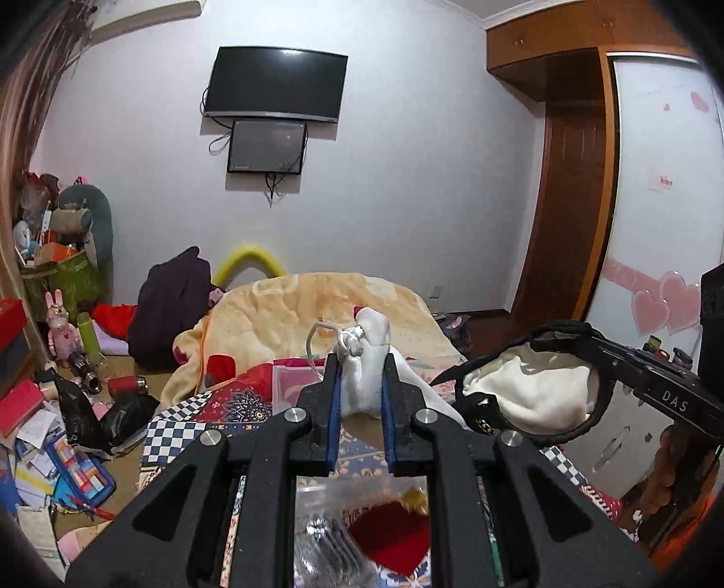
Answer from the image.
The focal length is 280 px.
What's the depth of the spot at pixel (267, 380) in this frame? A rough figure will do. 48 centimeters
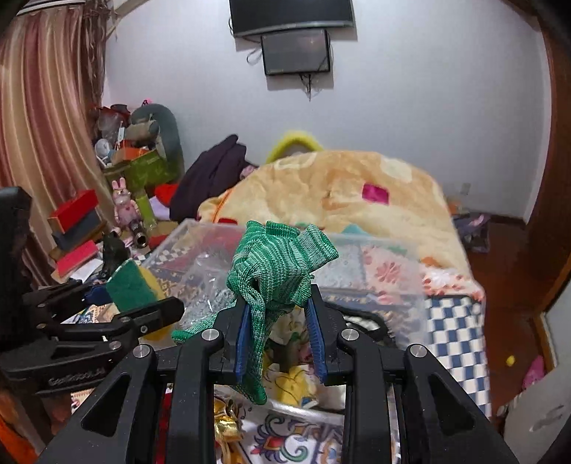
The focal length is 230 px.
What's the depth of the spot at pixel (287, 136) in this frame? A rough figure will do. 141 centimeters
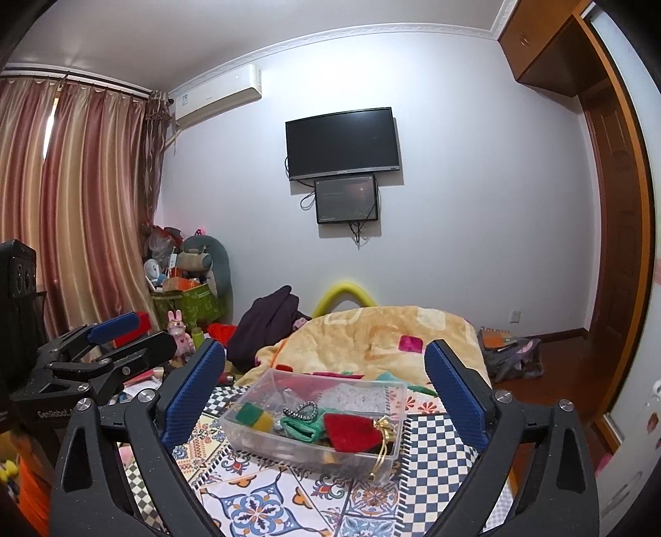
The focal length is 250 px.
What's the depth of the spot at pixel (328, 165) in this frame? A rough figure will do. 152 centimeters
